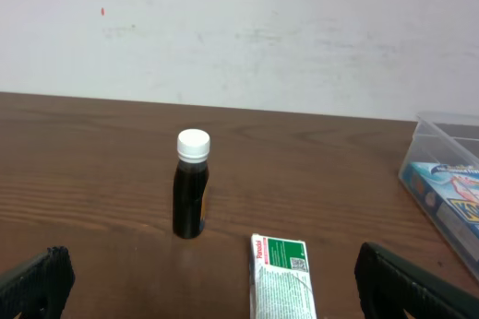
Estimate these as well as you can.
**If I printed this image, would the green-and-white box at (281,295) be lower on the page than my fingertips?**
Yes.

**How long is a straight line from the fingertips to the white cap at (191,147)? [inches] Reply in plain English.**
Straight-line range from the fingertips to the white cap at (191,147): 6.9 inches.

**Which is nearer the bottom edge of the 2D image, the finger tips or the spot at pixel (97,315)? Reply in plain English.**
The spot at pixel (97,315) is closer to the bottom edge than the finger tips.

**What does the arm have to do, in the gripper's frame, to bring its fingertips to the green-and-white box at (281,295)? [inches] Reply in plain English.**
In gripper coordinates, the offset from the fingertips to the green-and-white box at (281,295) is 2.3 inches to the right, 5.1 inches down and 3.5 inches forward.

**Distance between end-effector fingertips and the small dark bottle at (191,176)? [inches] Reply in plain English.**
The straight-line distance between the gripper tips and the small dark bottle at (191,176) is 7.3 inches.

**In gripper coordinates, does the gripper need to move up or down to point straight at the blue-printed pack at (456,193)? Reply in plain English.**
For pointing at the blue-printed pack at (456,193), the required vertical shift in gripper coordinates is down.

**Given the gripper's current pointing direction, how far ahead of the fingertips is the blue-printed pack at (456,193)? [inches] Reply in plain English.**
Ignoring sideways offset, the blue-printed pack at (456,193) is ahead of the fingertips along the tool axis by 8.4 inches.

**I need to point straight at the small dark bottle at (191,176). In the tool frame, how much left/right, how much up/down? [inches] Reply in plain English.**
In the gripper's frame, pointing the fingers straight at the small dark bottle at (191,176) calls for a shift of 0.6 inches to the left and 2.8 inches down.

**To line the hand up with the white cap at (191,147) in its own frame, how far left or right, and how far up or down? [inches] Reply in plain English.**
Aligning the claw with the white cap at (191,147) in the end effector's frame takes 0.5 inches to the left and 1.6 inches down.

